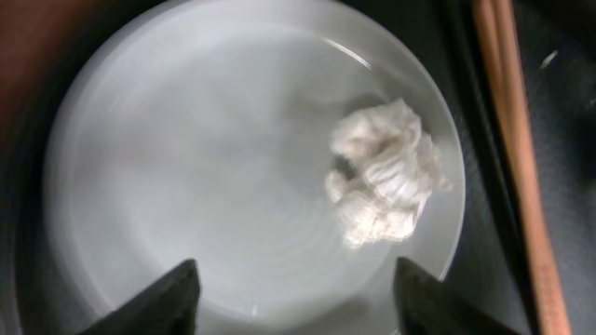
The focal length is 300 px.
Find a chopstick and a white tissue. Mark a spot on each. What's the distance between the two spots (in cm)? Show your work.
Chopstick: pixel (499, 23), depth ≈ 13.9 cm
White tissue: pixel (379, 139), depth ≈ 15.3 cm
Offset in the image plane ≈ 7.4 cm
Depth offset = 15.3 - 13.9 = 1.4 cm
Total distance = √(offset in the image plane² + depth offset²) = √(7.4² + 1.4²) = 7.5 cm
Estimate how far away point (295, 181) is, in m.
0.160
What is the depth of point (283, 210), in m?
0.162
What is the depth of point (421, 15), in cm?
15.0
